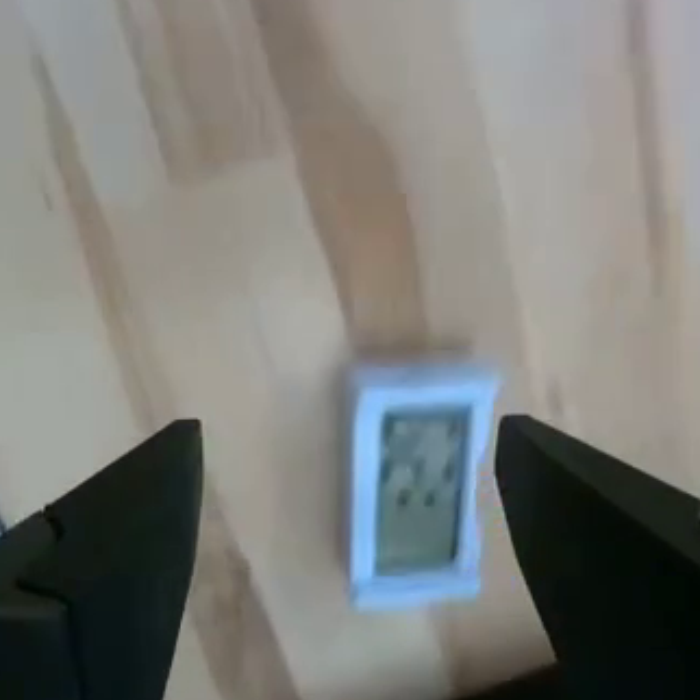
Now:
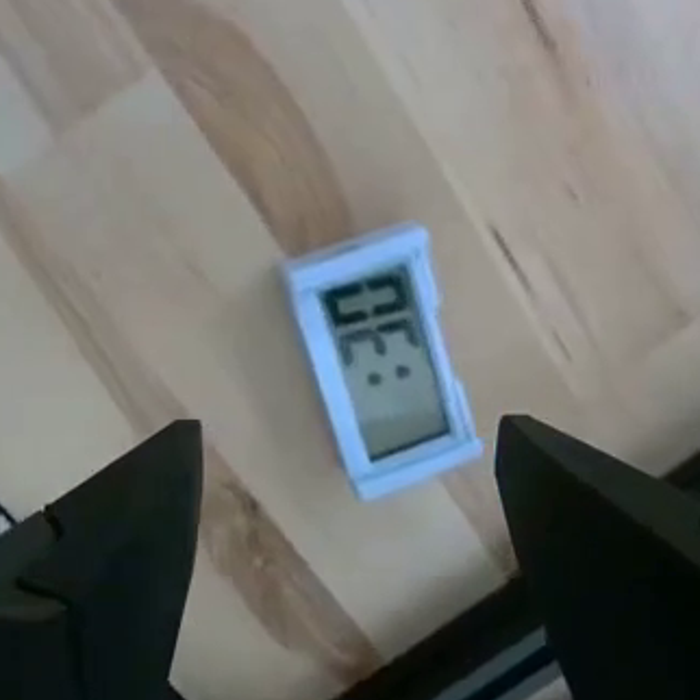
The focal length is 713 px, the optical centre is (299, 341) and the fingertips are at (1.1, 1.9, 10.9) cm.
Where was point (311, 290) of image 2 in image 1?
[377, 405]
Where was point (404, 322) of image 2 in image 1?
[447, 456]
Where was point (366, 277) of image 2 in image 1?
[432, 410]
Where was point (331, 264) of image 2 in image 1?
[405, 389]
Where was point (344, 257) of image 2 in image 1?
[420, 388]
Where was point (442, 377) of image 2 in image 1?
[464, 517]
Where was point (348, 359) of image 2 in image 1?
[386, 474]
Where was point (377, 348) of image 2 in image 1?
[414, 473]
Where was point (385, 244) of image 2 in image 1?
[459, 387]
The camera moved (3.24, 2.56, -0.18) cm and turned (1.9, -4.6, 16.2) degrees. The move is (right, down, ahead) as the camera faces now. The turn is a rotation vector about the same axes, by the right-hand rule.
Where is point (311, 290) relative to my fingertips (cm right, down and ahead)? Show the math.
Same point in image 1: (377, 405)
Lens distortion: small
Corrected for the turn = (377, 405) rotated by (-1.9, 4.6, -16.2) degrees = (454, 397)
Disparity in x = 454 - 311 = 143 px
Pixels from centre = 454 - 299 = 155 px
Depth = (focal length * move right - pixels from centre * move ahead) / disparity = (713 * 3.24 - 155 * (-0.18)) / 143 = (2310.12 - (-27.9)) / 143 = 2338.02 / 143 = 16.3 cm
Right of the camera = (x - centre x) * depth / focal length = (311 - 299) * 16.3 / 713 = 0.3 cm
Down from the camera = (y - centre y) * depth / focal length = (290 - 341) * 16.3 / 713 = -1.2 cm
From the fingertips = (right, down, depth) - fingertips = (0.3, -1.2, 16.3) - (1.1, 1.9, 10.9) = (-0.8, -3.1, 5.4) cm
Is that point where the fingertips would close? no
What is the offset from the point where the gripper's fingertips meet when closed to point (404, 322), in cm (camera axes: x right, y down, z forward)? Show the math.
Same point in image 1: (447, 456)
Lens distortion: small
Corrected for the turn = (447, 456) rotated by (-1.9, 4.6, -16.2) degrees = (539, 427)
Disparity in x = 539 - 404 = 135 px
Pixels from centre = 539 - 299 = 240 px
Depth = (focal length * move right - pixels from centre * move ahead) / disparity = (713 * 3.24 - 240 * (-0.18)) / 135 = (2310.12 - (-43.2)) / 135 = 2353.32 / 135 = 17.4 cm
Right of the camera = (x - centre x) * depth / focal length = (404 - 299) * 17.4 / 713 = 2.6 cm
Down from the camera = (y - centre y) * depth / focal length = (322 - 341) * 17.4 / 713 = -0.5 cm
From the fingertips = (right, down, depth) - fingertips = (2.6, -0.5, 17.4) - (1.1, 1.9, 10.9) = (1.5, -2.4, 6.5) cm
Is that point where the fingertips would close? no
